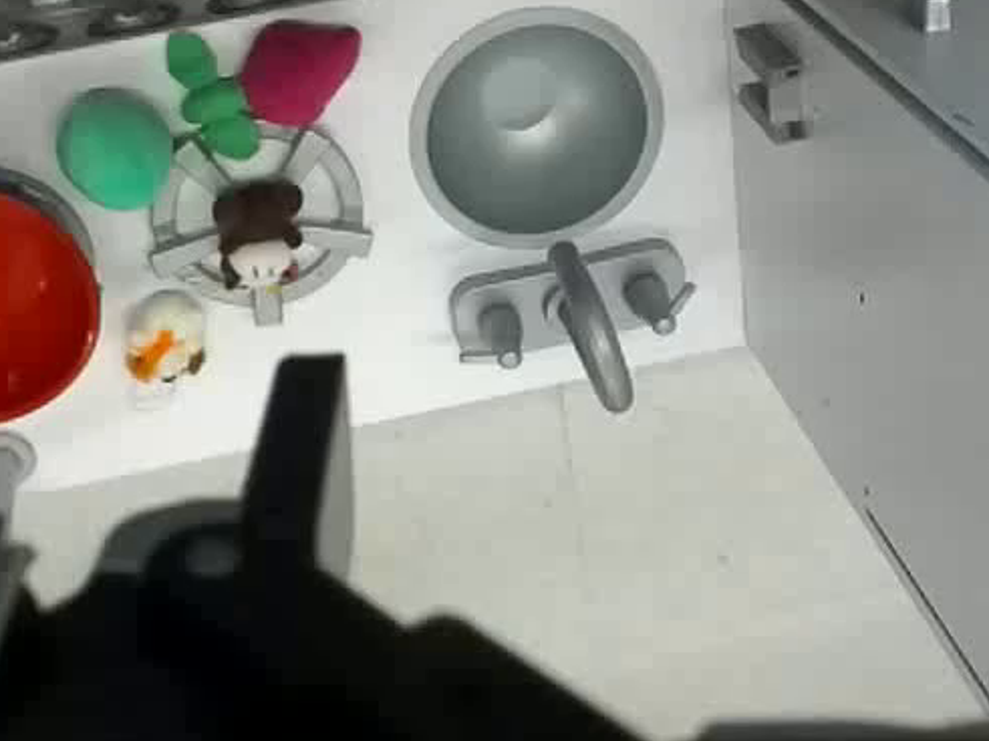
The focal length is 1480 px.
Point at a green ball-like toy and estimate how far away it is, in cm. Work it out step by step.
Position in the image: (111, 141)
Opposite edges: (65, 118), (163, 177)
Span in pixels = sqrt((163 - 65)^2 + (177 - 118)^2) = 114 px
Actual span ≈ 6.5 cm
Distance from the camera = focal length * actual span / span in pixels = 1480 * 6.5 / 114 = 84.4 cm
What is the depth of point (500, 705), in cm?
9.2
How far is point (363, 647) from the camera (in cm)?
10.0
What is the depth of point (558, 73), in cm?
91.6
